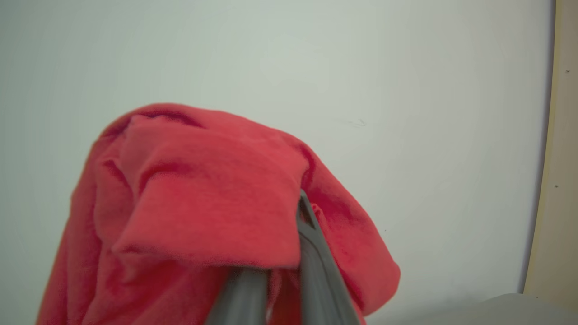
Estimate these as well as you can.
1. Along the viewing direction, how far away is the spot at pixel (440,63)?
0.560 m
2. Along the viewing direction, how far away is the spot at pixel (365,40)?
0.508 m
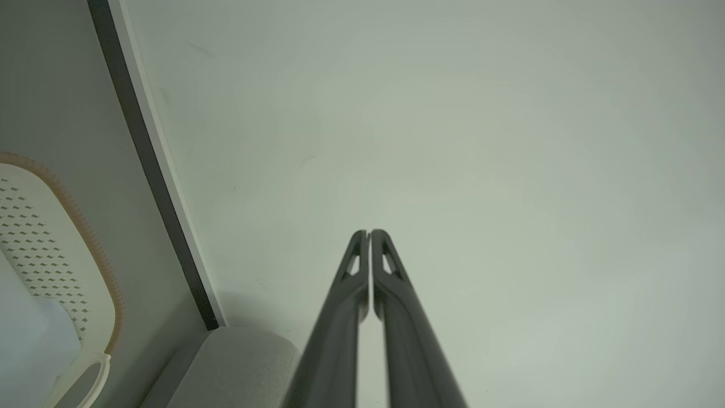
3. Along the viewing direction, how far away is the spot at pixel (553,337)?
0.845 m
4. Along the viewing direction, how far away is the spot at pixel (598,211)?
0.646 m
